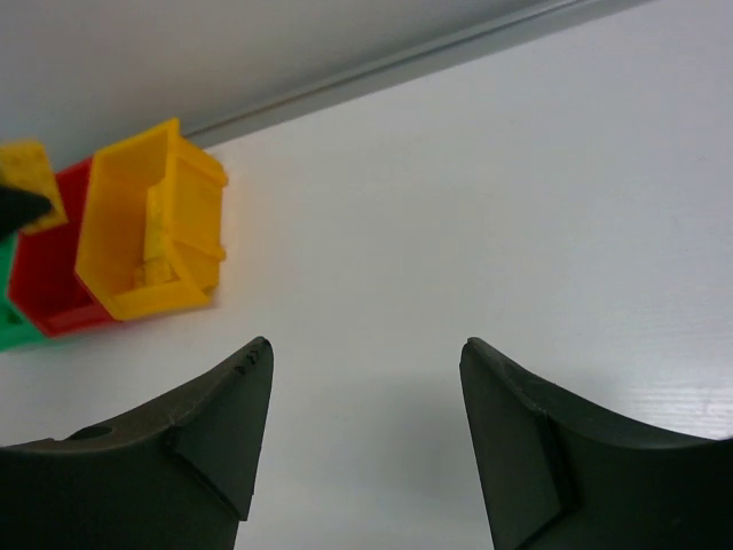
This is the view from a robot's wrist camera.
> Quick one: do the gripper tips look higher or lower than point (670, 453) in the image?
In the image, the gripper tips appear higher than point (670, 453).
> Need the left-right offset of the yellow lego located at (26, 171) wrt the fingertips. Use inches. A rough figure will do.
From here, 10 in to the left.
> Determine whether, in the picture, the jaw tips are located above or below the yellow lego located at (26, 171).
The jaw tips appear below the yellow lego located at (26, 171) in the picture.
